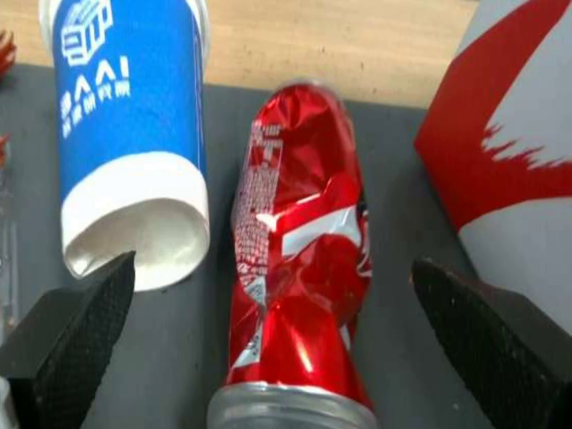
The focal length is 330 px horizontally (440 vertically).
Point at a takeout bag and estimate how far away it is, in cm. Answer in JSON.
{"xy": [510, 157], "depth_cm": 15.2}
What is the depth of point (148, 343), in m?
0.15
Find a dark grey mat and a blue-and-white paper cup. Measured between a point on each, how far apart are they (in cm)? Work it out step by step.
Dark grey mat: at (394, 370), depth ≈ 15.0 cm
Blue-and-white paper cup: at (127, 137), depth ≈ 13.0 cm
Gap across the image ≈ 13.6 cm
Depth gap = 15.0 - 13.0 = 2.0 cm
Distance = √(gap across the image² + depth gap²) = √(13.6² + 2.0²) = 13.7 cm
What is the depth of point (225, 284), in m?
0.17
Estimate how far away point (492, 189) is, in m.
0.16
